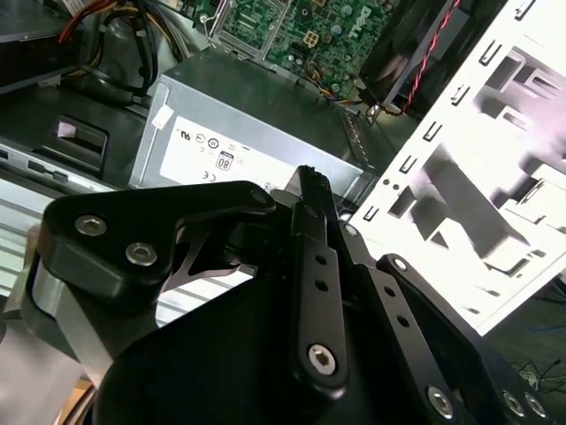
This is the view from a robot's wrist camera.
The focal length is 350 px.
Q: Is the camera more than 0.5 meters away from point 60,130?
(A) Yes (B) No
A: (B) No
